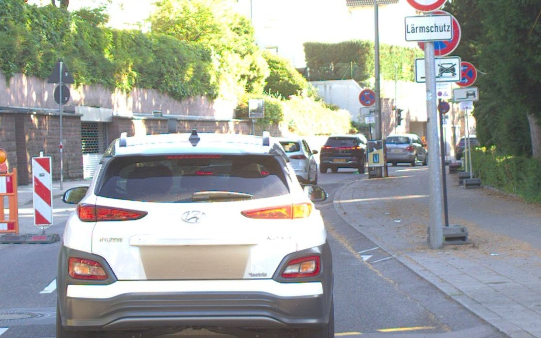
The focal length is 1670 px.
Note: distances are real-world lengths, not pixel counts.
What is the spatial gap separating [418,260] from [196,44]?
5873 cm

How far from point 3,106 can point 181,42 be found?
85.5ft

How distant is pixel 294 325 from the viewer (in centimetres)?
1013

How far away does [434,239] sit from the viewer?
22835mm

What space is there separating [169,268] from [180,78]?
64.6 m

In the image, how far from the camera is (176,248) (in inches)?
395

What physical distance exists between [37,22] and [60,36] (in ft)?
8.47

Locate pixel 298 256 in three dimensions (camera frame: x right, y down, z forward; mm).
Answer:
(170, 529, 10148)

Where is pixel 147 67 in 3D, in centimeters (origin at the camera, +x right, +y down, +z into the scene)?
(-514, -420, 6941)

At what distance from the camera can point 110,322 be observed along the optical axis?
9.99 meters

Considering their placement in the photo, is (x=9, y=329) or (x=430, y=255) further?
(x=430, y=255)

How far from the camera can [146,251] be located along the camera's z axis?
32.9 ft

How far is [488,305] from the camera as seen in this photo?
1449 centimetres

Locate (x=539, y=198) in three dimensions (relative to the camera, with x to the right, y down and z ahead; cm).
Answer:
(489, 54, 3046)

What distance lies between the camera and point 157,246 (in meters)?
10.0

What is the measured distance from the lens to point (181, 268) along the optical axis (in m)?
10.0

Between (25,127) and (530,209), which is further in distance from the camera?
(25,127)

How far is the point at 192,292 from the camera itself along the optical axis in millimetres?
10048

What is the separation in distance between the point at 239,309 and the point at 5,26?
4308cm

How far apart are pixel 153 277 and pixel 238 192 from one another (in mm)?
734

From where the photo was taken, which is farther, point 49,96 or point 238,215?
point 49,96

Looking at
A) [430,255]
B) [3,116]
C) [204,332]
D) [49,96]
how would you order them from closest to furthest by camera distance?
[204,332]
[430,255]
[3,116]
[49,96]

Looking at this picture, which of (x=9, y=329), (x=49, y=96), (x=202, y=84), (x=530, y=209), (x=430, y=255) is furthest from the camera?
(x=202, y=84)
